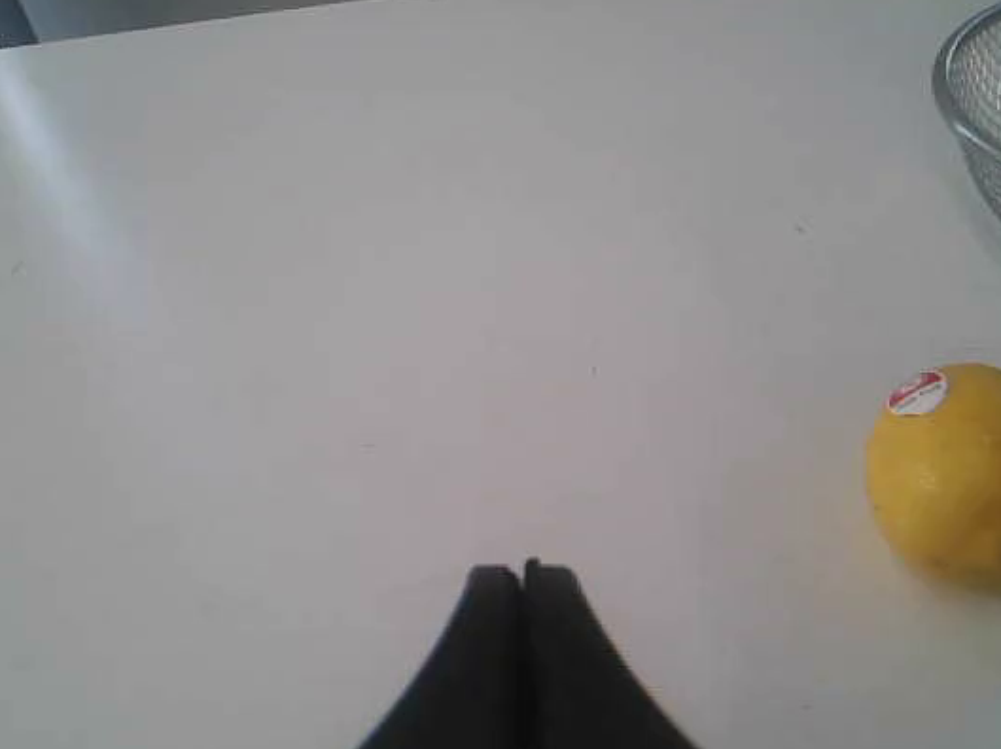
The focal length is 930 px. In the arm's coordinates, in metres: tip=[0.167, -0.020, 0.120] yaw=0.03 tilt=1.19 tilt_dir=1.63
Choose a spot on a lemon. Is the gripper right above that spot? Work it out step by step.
Lemon: pixel (984, 488)
Spot straight below the gripper: below the picture
Gap right in the picture ≈ 0.114 m
Gap up in the picture ≈ 0.094 m
Picture right, in the arm's axes = (cos(yaw), sin(yaw)) = (cos(0.03), sin(0.03)) = (1.000, 0.030)
Picture up, in the arm's axes = (-sin(yaw), cos(yaw)) = (-0.030, 1.000)
Move = gap right × picture right + gap up × picture up = 0.114 × (1.000, 0.030) + 0.094 × (-0.030, 1.000) = (0.111, 0.097) m
Goal = tip + move = (0.167, -0.020) + (0.111, 0.097) = (0.278, 0.077) m
Length of the move = √(0.111² + 0.097²) = 0.147 m
Lined up (within 0.02 m)? 0.147 ≥ 0.02, so no
